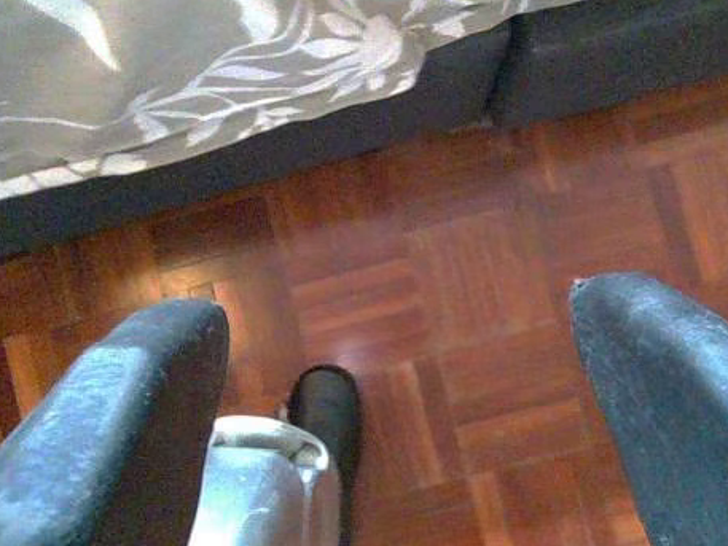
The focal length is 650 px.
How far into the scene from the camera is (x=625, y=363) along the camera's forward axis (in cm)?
8.2

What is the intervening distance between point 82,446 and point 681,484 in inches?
2.54

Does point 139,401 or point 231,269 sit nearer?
point 139,401

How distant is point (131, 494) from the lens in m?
0.065

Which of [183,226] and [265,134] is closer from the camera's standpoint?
[265,134]

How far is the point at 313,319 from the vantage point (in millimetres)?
675

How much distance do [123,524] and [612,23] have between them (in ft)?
1.638

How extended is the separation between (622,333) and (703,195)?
0.661m

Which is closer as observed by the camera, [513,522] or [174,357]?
[174,357]

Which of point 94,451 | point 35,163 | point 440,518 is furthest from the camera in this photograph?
point 440,518

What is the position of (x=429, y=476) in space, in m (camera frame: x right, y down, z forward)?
(0.068, 0.211, 0.657)

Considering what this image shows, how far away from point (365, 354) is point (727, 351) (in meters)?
0.607

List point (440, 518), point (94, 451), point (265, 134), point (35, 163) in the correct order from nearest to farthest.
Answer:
1. point (94, 451)
2. point (35, 163)
3. point (265, 134)
4. point (440, 518)

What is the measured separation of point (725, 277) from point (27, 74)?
647 millimetres

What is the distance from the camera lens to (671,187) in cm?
65.3

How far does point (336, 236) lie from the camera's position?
67.3 centimetres

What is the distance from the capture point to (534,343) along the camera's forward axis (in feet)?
2.157

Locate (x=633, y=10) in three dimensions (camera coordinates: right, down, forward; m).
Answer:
(0.199, -0.195, 0.458)

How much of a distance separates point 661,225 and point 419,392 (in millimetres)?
309

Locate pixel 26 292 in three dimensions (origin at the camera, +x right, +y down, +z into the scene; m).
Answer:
(-0.354, 0.020, 0.689)

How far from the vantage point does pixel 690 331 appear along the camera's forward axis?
0.071 m

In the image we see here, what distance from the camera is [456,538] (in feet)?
2.152

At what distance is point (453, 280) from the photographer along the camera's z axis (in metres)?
0.663
